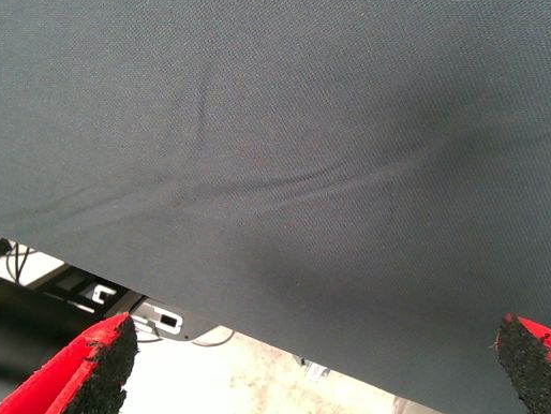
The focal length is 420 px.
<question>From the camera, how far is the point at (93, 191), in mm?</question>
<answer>170</answer>
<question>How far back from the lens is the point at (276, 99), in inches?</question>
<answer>5.7</answer>
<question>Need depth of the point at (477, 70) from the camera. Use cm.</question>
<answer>13.1</answer>
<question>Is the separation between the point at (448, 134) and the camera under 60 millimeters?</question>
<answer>no</answer>
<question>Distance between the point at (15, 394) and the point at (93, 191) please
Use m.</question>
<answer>0.113</answer>
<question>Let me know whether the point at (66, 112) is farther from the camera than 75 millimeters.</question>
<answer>yes</answer>
